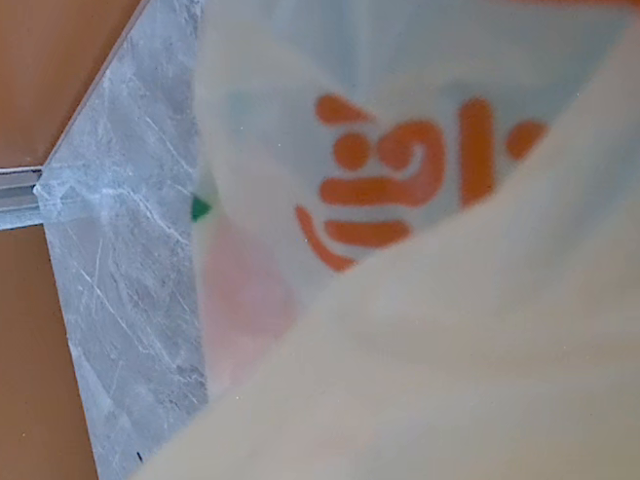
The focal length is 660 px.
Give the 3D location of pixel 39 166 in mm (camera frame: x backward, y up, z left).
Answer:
(-585, 66, 262)

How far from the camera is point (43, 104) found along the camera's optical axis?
18.61 inches

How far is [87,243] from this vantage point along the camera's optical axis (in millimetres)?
468

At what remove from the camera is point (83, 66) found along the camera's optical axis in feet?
1.461

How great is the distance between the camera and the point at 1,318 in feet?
1.873

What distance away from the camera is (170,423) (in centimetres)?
38.9

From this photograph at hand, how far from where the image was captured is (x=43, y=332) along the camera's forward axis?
59.1 cm

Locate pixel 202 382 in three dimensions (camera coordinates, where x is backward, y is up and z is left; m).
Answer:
(-0.350, -0.073, 0.066)

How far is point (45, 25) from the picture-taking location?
0.385 meters

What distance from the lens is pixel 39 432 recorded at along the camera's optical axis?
56.5 cm

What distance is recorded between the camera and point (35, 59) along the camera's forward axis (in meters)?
0.414
